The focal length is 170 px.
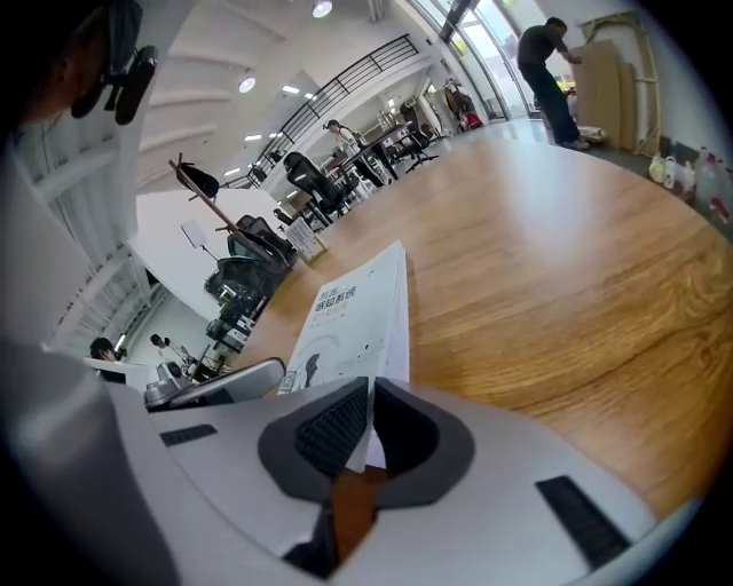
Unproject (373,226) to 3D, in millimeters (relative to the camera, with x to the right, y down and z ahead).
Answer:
(1, -183, 438)

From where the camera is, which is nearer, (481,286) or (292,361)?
(481,286)

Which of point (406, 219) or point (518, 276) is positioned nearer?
point (518, 276)

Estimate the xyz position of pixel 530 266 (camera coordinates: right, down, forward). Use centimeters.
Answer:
(14.0, -2.6, 12.3)

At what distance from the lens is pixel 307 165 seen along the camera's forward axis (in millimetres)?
1553

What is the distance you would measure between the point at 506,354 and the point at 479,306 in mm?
48

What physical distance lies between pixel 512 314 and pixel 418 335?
0.08 m

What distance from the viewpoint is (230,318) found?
1.23m

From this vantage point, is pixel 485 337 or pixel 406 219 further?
pixel 406 219

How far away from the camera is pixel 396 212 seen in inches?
16.06

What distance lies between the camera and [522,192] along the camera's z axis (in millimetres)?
182

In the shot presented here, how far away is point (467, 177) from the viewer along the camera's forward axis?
0.31 metres

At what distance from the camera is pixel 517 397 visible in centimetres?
7.8

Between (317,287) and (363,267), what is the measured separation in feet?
0.50

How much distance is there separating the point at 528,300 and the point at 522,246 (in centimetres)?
6.6

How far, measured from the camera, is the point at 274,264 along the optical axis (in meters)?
0.82

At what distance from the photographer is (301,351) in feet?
0.78

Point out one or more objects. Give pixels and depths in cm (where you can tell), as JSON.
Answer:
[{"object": "person", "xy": [536, 52]}, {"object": "book", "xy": [348, 315], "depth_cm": 22.4}]
